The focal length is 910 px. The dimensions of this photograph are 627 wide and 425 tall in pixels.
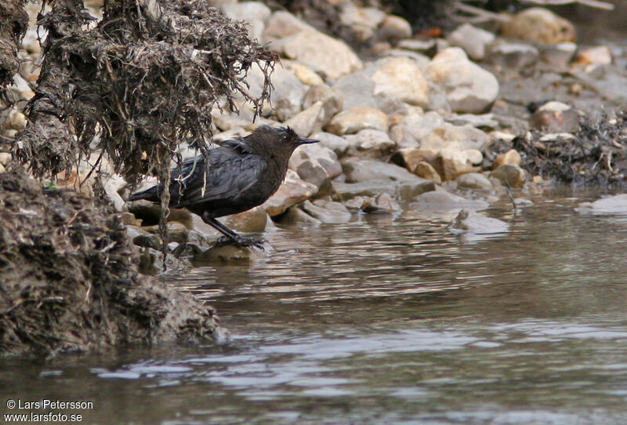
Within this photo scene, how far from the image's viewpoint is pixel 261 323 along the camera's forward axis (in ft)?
16.9

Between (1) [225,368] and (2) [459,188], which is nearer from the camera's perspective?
(1) [225,368]

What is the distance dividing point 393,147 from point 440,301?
741 cm

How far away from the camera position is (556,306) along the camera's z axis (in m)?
5.37

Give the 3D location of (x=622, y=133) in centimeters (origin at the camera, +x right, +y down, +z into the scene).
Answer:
(443, -113, 1298)

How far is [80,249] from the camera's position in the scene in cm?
445

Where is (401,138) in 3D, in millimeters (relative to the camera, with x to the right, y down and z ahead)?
(1285, -1079, 13195)

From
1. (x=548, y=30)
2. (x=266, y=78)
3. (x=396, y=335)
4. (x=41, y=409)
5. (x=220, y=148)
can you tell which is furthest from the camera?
(x=548, y=30)

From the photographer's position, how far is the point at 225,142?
8.09 m

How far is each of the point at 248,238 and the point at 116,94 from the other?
2.66m

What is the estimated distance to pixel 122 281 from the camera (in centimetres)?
463

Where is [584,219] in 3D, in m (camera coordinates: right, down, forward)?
(2.79, 0.07, 9.32)

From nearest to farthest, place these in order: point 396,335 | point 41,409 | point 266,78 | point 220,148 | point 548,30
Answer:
point 41,409 < point 396,335 < point 266,78 < point 220,148 < point 548,30

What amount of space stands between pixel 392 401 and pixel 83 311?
5.49ft

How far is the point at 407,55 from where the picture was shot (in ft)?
59.6

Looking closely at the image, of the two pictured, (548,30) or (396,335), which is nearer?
(396,335)

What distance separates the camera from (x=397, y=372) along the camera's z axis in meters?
4.13

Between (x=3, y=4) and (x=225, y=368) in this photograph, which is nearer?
(x=225, y=368)

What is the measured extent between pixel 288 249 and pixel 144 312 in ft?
11.1

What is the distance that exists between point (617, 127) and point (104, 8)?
9.25 m

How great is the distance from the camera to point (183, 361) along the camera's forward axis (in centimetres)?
434

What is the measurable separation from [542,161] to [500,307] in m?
8.48

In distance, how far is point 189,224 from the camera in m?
9.01
